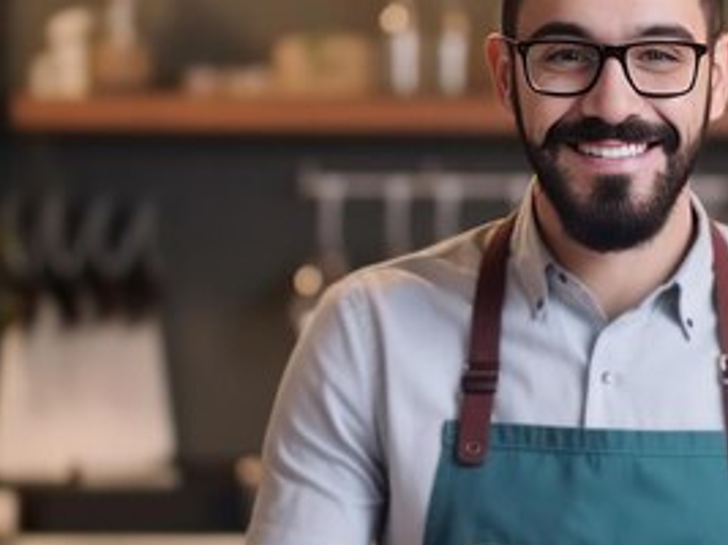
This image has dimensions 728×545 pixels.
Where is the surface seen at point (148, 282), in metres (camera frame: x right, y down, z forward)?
(-0.44, 0.02, 5.26)

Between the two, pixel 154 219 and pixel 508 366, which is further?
pixel 154 219

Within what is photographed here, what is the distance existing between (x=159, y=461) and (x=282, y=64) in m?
0.85

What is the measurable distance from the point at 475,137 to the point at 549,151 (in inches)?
121

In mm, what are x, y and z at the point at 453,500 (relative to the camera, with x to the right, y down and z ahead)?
(82, 207, 2302)

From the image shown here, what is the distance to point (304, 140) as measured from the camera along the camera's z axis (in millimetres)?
5326

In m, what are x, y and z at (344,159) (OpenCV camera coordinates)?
(-0.04, -0.24, 5.32)

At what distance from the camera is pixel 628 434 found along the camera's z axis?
2.30 m

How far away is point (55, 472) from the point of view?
5154mm

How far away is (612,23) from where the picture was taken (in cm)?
219

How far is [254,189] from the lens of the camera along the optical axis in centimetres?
533

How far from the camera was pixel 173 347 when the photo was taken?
5.35 meters

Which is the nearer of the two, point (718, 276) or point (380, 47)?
point (718, 276)

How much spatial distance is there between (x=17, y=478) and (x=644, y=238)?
3.08m

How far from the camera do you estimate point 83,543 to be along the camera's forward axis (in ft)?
15.6

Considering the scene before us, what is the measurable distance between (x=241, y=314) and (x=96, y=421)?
1.24ft

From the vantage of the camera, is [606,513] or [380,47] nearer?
[606,513]

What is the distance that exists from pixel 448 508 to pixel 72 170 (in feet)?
10.4

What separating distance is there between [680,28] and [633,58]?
1.9 inches

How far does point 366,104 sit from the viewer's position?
198 inches

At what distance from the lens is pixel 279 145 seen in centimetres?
533
